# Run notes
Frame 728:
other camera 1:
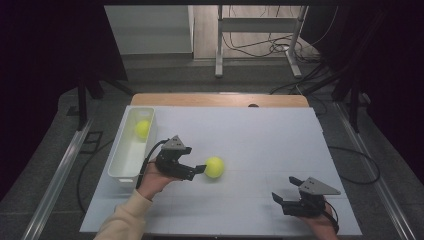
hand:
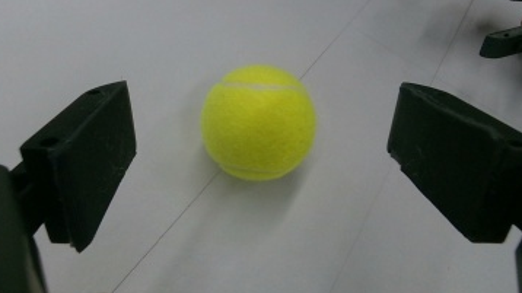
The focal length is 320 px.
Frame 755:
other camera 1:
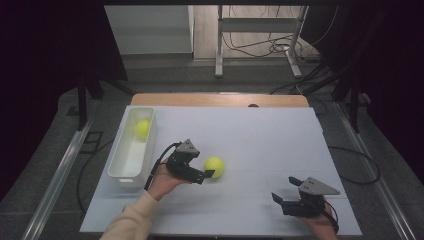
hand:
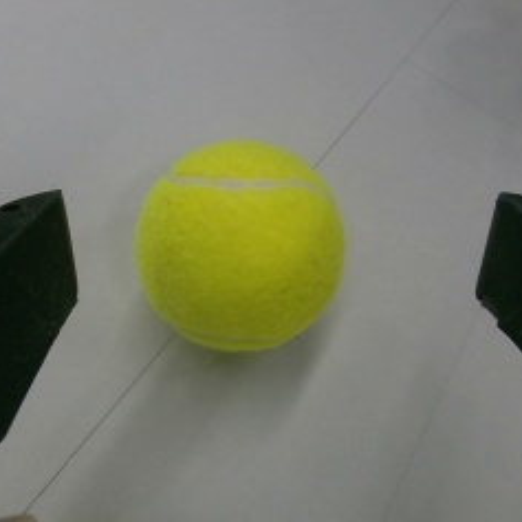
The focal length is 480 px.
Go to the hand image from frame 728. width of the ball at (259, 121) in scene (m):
0.062
